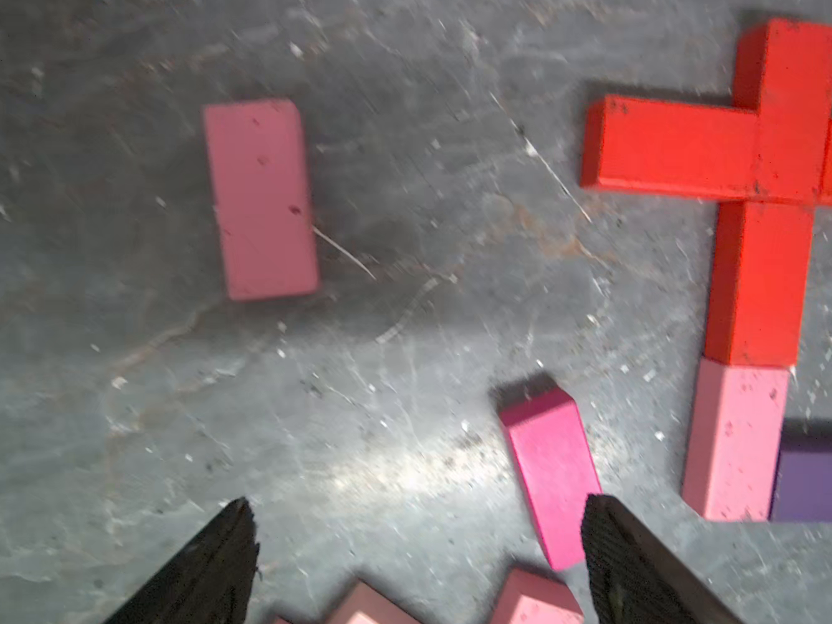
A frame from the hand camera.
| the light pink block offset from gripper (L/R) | 5.5 centimetres left |
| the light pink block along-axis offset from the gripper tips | 7.6 centimetres |
